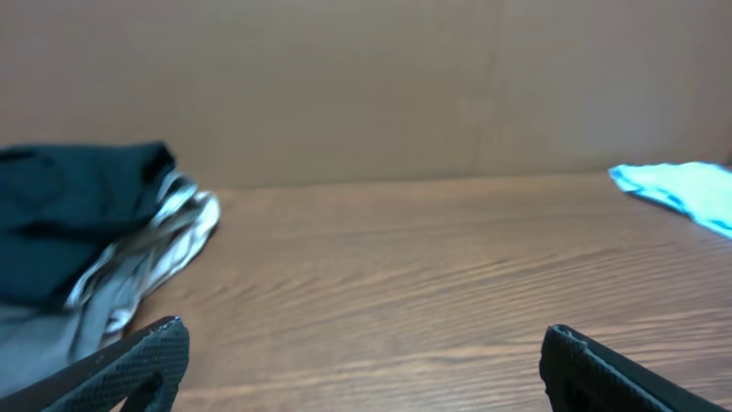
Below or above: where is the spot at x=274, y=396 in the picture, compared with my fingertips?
In the picture, the spot at x=274, y=396 is below the fingertips.
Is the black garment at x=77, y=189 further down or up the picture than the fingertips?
The black garment at x=77, y=189 is further up in the picture.
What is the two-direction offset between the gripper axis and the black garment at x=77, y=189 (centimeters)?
Move 22.7cm left and 4.2cm down.
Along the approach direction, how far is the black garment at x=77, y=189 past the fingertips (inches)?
Roughly 7.6in.
